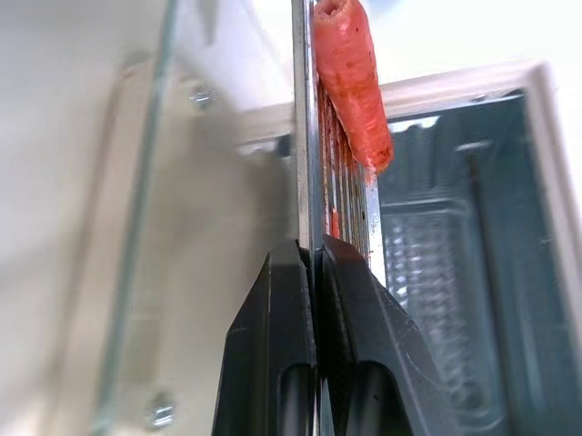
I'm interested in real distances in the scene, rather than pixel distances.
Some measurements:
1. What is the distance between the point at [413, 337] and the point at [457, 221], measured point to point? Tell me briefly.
It's about 10.3 inches.
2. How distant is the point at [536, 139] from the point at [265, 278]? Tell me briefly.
Looks like 8.4 inches.
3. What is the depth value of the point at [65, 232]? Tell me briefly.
I'd estimate 5.6 inches.
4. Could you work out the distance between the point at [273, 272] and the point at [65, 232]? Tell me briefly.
Estimated: 4.3 inches.
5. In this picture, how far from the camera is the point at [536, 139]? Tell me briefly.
Approximately 8.2 inches.
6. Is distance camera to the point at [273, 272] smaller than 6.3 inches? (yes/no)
Yes.
